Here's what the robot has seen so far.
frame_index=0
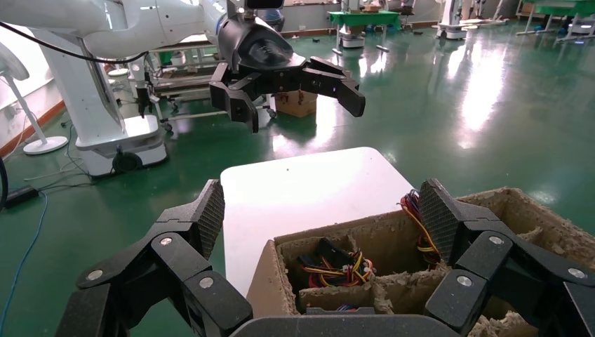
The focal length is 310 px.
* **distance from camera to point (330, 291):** 35.1cm
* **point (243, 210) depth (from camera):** 87.8cm
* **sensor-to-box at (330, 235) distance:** 41.8cm
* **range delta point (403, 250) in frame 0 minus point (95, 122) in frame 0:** -126.0cm
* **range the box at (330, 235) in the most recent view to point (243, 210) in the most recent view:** 50.3cm
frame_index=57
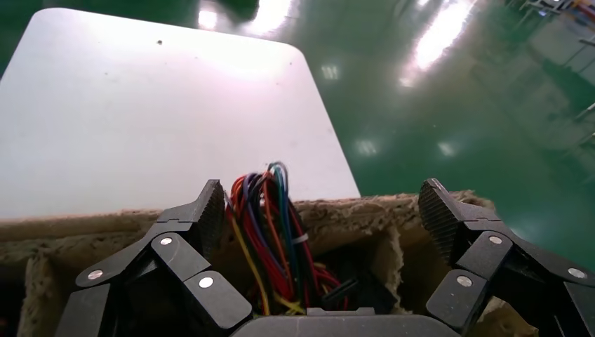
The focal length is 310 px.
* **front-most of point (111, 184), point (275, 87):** Point (111, 184)
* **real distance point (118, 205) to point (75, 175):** 7.9cm
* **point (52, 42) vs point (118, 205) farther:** Point (52, 42)
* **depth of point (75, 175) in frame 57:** 43.1cm
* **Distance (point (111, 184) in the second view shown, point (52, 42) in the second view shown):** 35.4cm
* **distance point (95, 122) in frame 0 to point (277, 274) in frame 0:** 182.9cm
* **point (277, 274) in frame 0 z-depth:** 35.0cm
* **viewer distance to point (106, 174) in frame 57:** 44.6cm
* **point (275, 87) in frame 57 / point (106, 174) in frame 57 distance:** 38.9cm
